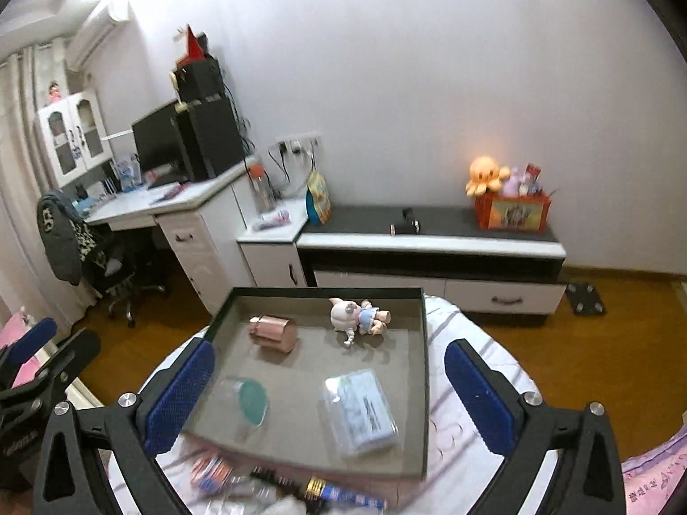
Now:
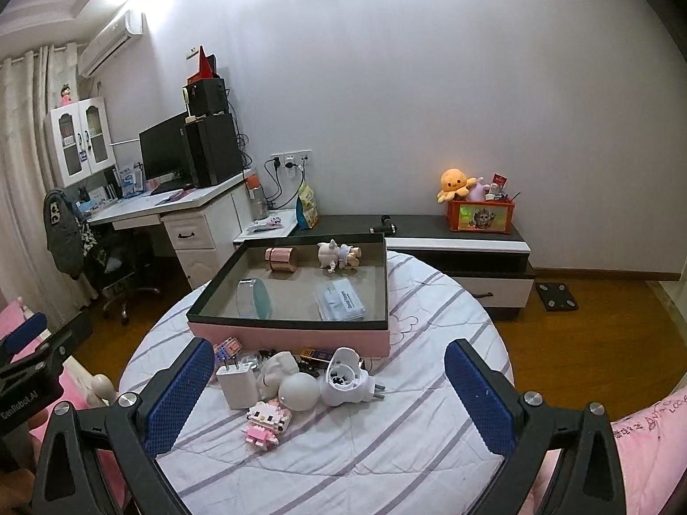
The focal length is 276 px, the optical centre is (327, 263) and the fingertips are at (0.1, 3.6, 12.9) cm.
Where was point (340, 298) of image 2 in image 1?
[361, 407]
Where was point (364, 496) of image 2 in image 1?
out of view
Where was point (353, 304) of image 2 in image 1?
[380, 423]
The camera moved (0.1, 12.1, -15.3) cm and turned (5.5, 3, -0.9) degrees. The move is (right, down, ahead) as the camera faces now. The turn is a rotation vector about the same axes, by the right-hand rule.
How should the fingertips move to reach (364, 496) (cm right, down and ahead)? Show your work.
In image 1: out of view, so can't triangulate
Estimated depth ≈ 18.0 cm
Right of the camera ≈ 3.3 cm
Down from the camera ≈ 21.0 cm
From the fingertips = (right, down, depth) - fingertips = (3.3, 21.0, 18.0) - (0.1, 3.6, 12.9) = (3.2, 17.4, 5.1) cm
Between the fingers? no
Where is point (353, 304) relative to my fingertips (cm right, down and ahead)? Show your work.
In image 1: (380, 423)
Lens distortion: too large to triangulate
Estimated depth ≈ 37.1 cm
Right of the camera = (x - centre x) × depth / focal length = (353 - 327) × 37.1 / 276 = 3.5 cm
Down from the camera = (y - centre y) × depth / focal length = (304 - 263) × 37.1 / 276 = 5.5 cm
From the fingertips = (right, down, depth) - fingertips = (3.5, 5.5, 37.1) - (0.1, 3.6, 12.9) = (3.4, 1.9, 24.2) cm
Between the fingers? no
